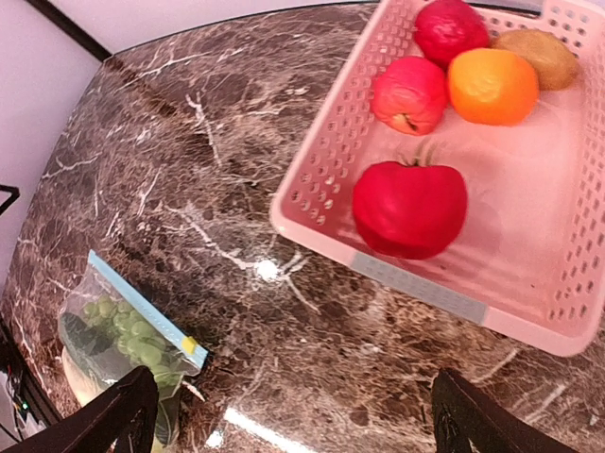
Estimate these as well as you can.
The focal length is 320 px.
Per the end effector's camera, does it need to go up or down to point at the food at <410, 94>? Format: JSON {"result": "up"}
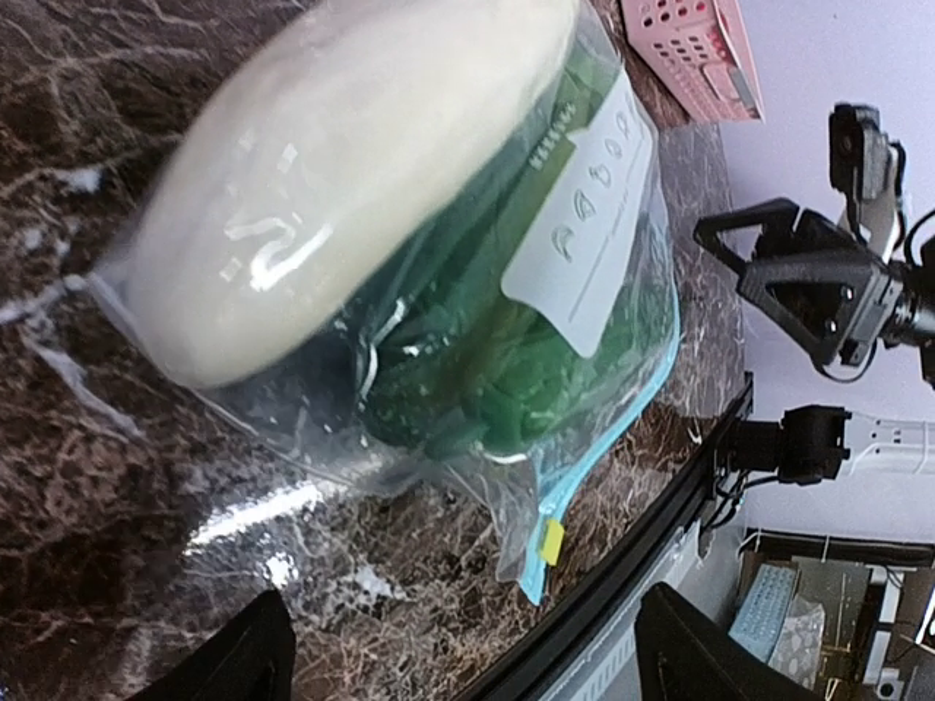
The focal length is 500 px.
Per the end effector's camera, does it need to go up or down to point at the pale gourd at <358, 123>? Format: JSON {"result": "up"}
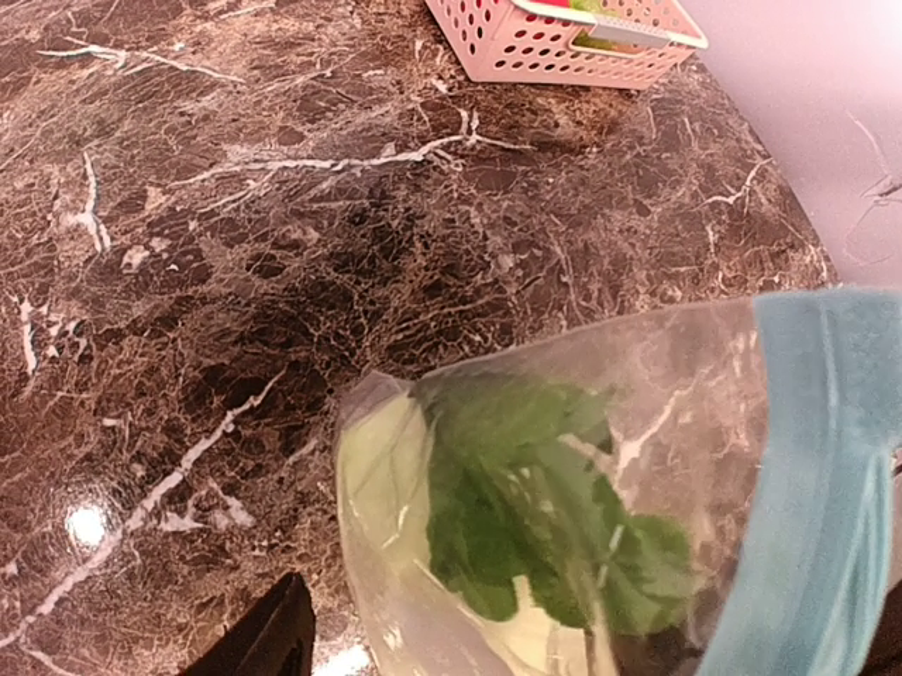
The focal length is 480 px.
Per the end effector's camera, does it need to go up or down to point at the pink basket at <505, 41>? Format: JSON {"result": "up"}
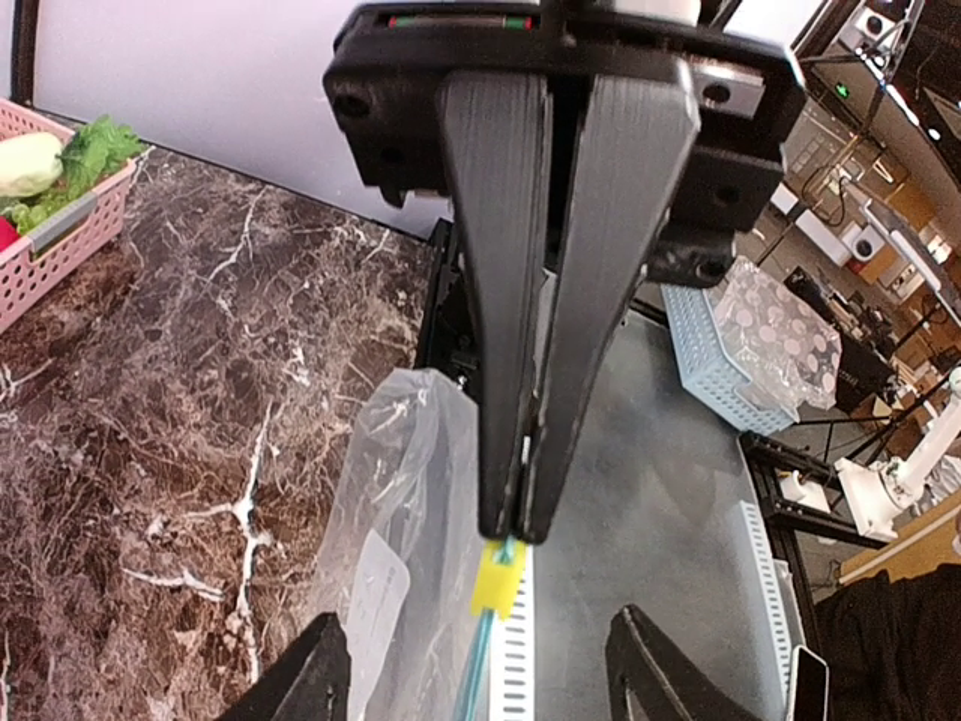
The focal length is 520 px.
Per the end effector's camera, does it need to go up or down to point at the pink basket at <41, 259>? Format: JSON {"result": "up"}
